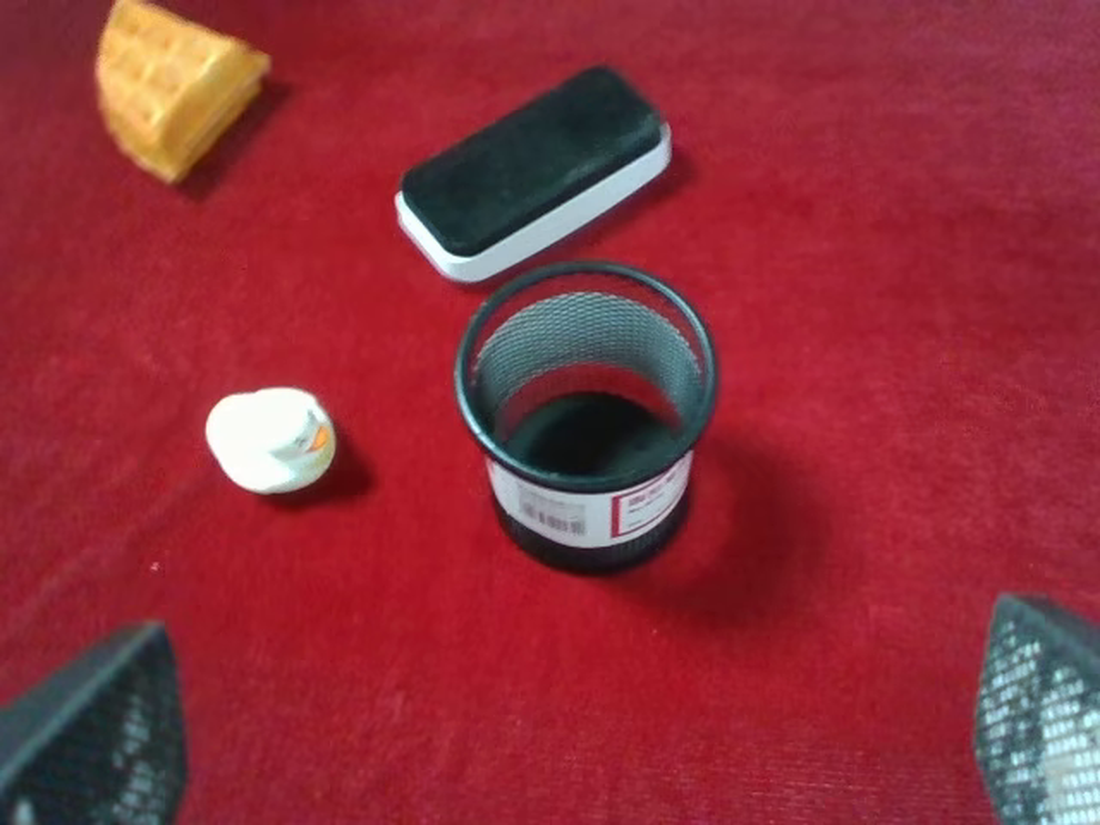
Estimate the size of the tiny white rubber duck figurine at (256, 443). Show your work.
Real size ~ 4.9 cm
Endpoints: (214, 451), (332, 429)
Apparent size = sqrt((332 - 214)**2 + (451 - 429)**2) = 120 px
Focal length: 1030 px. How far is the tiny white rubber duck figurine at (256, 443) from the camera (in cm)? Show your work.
Distance from the camera = focal length * real size / apparent size = 1030 * 4.9 / 120 = 42.1 cm
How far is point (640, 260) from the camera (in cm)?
48.4
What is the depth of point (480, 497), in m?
0.432
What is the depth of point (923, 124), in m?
0.513
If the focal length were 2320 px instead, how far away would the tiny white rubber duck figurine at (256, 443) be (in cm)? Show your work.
Distance from the camera = focal length * real size / apparent size = 2320 * 4.9 / 120 = 94.7 cm
